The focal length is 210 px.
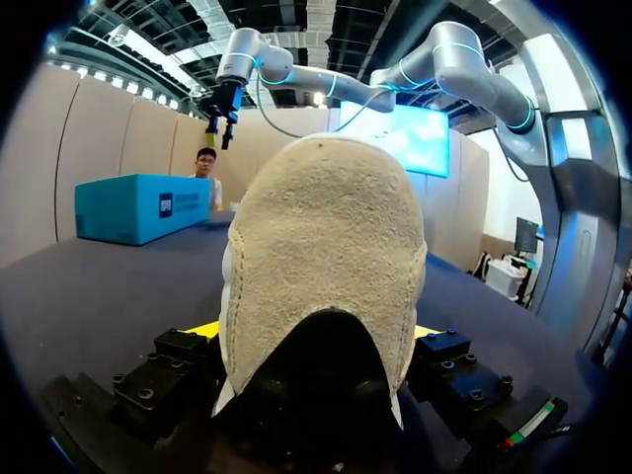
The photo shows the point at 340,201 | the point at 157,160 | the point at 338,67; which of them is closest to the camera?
the point at 340,201

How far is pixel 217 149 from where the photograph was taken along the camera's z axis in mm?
2329

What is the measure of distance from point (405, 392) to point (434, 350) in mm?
59

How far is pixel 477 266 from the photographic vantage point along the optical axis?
2.19 meters

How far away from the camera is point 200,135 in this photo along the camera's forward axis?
2.27m

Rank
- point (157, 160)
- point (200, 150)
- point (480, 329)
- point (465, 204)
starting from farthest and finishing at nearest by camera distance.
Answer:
1. point (465, 204)
2. point (157, 160)
3. point (200, 150)
4. point (480, 329)

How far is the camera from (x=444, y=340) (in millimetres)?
67

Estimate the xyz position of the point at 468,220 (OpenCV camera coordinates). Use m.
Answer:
(1.978, -0.273, 2.129)

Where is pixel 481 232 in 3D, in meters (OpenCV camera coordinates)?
(2.344, -0.133, 2.231)

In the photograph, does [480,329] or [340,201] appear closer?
[340,201]

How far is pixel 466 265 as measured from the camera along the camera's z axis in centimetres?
228.2

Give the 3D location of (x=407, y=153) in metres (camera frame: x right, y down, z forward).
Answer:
(0.838, -0.794, 1.621)

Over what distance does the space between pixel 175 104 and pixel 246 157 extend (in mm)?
4500

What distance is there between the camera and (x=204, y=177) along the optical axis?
5.322ft

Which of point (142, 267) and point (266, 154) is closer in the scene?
point (142, 267)

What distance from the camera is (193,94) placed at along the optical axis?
3857mm

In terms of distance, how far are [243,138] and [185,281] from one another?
2.52 m

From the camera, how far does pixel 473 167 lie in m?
2.00

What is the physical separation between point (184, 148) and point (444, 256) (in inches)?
138.88

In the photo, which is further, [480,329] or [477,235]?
[477,235]

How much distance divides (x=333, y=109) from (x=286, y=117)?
54.5 centimetres

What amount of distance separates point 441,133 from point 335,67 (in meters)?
3.87

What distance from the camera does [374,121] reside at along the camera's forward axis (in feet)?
5.42
